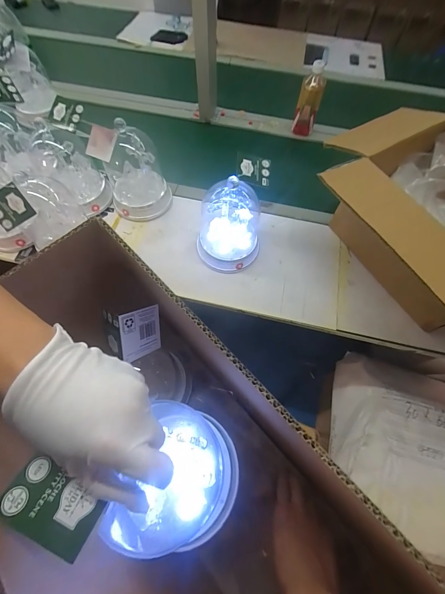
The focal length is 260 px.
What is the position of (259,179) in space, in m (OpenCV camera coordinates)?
(0.073, -0.229, 0.513)

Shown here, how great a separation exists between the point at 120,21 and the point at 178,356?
170.9cm

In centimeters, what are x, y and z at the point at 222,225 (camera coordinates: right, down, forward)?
(0.0, -16.5, 60.7)

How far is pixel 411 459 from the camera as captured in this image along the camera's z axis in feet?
2.325

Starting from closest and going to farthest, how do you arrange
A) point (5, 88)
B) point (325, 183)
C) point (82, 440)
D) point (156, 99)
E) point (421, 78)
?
1. point (82, 440)
2. point (325, 183)
3. point (5, 88)
4. point (156, 99)
5. point (421, 78)

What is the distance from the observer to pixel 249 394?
50.4cm

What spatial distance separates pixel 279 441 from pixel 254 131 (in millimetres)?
924

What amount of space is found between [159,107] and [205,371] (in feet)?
2.932

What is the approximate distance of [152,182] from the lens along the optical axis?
0.659 meters

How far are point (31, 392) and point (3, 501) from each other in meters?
0.090

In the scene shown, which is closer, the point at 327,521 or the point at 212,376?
the point at 327,521

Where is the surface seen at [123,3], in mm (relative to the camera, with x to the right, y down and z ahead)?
(-429, -1267, 1134)

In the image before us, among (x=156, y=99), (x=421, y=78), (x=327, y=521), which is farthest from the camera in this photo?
(x=421, y=78)

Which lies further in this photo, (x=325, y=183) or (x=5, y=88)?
(x=5, y=88)

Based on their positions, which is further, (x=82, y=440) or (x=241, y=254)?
(x=241, y=254)

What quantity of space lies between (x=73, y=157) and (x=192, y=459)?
2.282 ft

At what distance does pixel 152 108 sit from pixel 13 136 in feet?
1.434

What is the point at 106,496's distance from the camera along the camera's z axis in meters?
0.186

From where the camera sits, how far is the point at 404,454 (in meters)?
0.714

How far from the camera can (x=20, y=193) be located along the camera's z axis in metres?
0.475

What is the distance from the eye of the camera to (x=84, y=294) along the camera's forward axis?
0.379 m

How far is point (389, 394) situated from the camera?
0.774 m

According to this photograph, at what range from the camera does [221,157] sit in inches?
39.55
